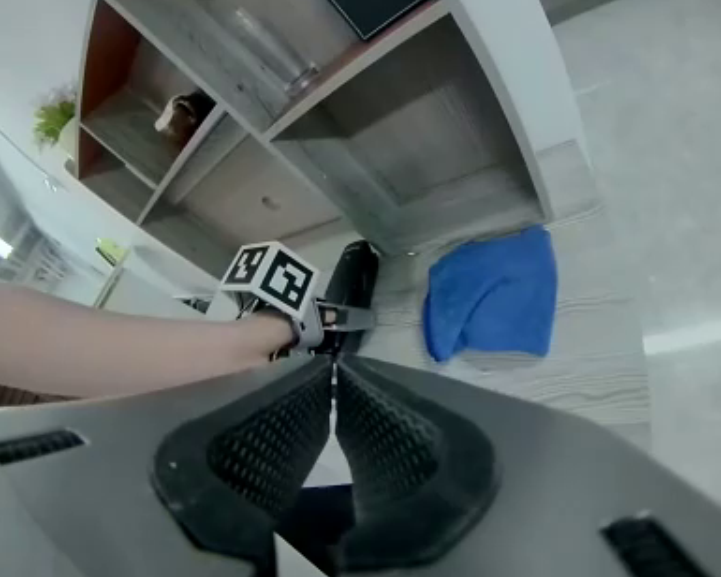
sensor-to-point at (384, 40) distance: 17.4 centimetres
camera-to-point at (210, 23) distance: 22.9 centimetres
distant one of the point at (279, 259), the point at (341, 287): The point at (341, 287)
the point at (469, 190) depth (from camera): 42.2 centimetres
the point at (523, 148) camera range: 23.9 centimetres
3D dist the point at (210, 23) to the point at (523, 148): 40.7 centimetres
